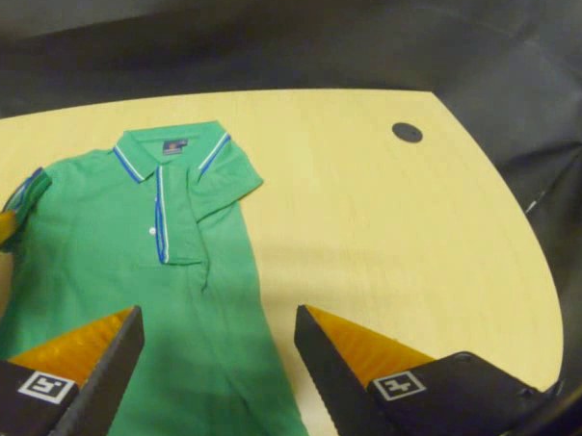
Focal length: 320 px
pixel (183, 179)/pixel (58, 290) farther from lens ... Pixel (183, 179).
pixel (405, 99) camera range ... 54.2 centimeters.
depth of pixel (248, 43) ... 45.0 centimeters.
